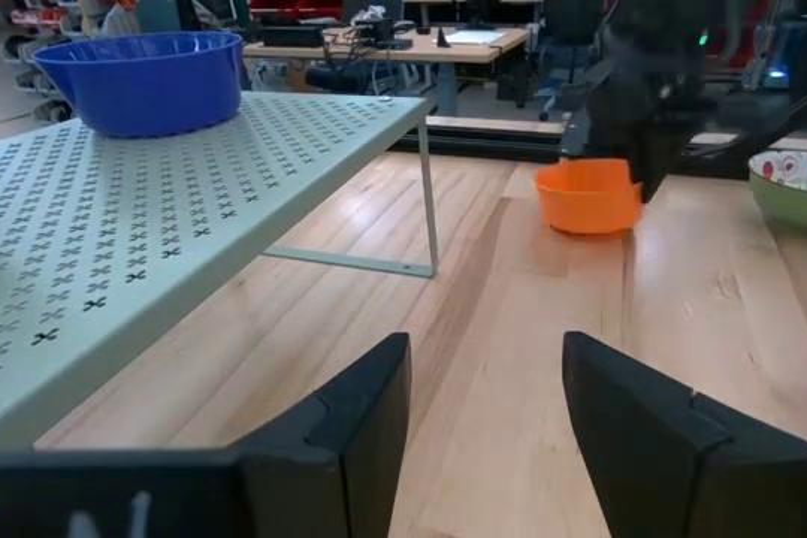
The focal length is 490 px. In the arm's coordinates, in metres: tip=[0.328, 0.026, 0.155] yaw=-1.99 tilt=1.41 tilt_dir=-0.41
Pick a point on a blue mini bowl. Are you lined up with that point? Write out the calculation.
Blue mini bowl: pixel (148, 84)
Spot straight below the gripper: below the image
Error right in the image ≈ -0.182 m
Error up in the image ≈ 0.206 m
Image right, in the arm's axes = (cos(yaw), sin(yaw)) = (cos(-1.99), sin(-1.99)) = (-0.407, -0.913)
Image up, in the arm's axes = (-sin(yaw), cos(yaw)) = (0.913, -0.407)
Move = error right × image right + error up × image up = -0.182 × (-0.407, -0.913) + 0.206 × (0.913, -0.407) = (0.262, 0.082) m
Target = tip + move = (0.328, 0.026) + (0.262, 0.082) = (0.590, 0.108) m
Distance to move = √(0.262² + 0.082²) = 0.275 m
Lined up (within 0.02 m)? 0.275 ≥ 0.02, so no
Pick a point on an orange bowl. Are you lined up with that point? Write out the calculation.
Orange bowl: pixel (589, 196)
Spot straight below the gripper: below the image
Error right in the image ≈ 0.122 m
Error up in the image ≈ 0.350 m
Image right, in the arm's axes = (cos(yaw), sin(yaw)) = (cos(-1.99), sin(-1.99)) = (-0.407, -0.913)
Image up, in the arm's axes = (-sin(yaw), cos(yaw)) = (0.913, -0.407)
Move = error right × image right + error up × image up = 0.122 × (-0.407, -0.913) + 0.350 × (0.913, -0.407) = (0.270, -0.254) m
Target = tip + move = (0.328, 0.026) + (0.270, -0.254) = (0.598, -0.228) m
Distance to move = √(0.270² + (-0.254)²) = 0.371 m
Lined up (within 0.02 m)? 0.371 ≥ 0.02, so no
